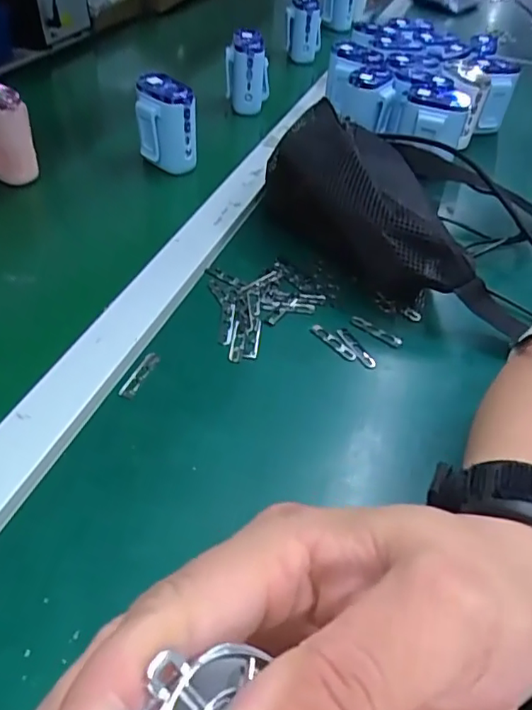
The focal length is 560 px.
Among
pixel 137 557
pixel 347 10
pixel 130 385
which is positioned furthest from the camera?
pixel 347 10

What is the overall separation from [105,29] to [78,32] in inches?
2.15

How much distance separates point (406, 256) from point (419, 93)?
0.27 m

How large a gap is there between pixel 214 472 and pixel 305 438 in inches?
2.47

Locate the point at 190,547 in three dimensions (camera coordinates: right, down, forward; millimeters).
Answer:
(-41, 104, 301)

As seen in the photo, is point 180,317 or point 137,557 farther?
point 180,317

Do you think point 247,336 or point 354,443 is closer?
point 354,443

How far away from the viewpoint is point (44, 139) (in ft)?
2.75

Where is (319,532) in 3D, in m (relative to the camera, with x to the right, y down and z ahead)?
(0.014, 0.045, 0.141)

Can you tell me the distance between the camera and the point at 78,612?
0.27 m

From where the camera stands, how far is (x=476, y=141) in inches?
28.46

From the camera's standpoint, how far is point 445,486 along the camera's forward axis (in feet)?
0.61

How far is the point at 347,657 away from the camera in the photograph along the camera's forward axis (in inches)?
4.18

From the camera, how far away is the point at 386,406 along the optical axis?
383 mm

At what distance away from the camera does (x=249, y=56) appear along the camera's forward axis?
26.82 inches

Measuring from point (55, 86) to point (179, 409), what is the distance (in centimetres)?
71.8

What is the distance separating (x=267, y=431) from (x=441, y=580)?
0.24 meters

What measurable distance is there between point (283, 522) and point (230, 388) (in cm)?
24.4

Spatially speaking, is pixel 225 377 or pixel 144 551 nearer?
pixel 144 551

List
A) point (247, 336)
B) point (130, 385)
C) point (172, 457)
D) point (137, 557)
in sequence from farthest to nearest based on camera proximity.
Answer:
1. point (247, 336)
2. point (130, 385)
3. point (172, 457)
4. point (137, 557)

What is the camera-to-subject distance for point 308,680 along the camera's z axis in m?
0.10

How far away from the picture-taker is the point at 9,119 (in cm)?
51.7

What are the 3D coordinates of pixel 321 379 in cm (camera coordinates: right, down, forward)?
(3.9, 1.7, 39.5)
